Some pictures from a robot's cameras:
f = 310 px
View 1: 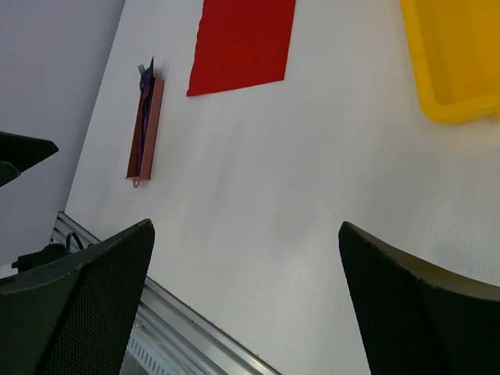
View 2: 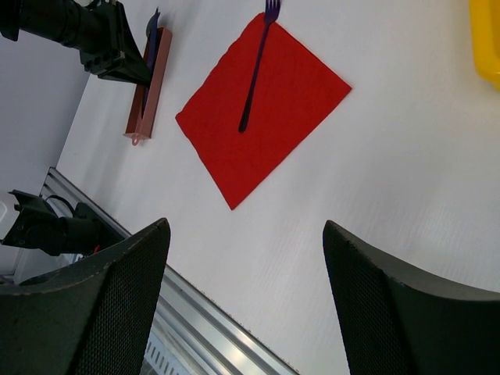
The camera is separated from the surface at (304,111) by 35 cm.
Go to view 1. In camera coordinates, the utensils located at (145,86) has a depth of 59 cm.
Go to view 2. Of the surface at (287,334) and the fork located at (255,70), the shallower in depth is the surface at (287,334).
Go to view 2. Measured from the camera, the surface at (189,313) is 40 cm away.
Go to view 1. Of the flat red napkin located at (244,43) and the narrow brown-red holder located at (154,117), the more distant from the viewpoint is the narrow brown-red holder.
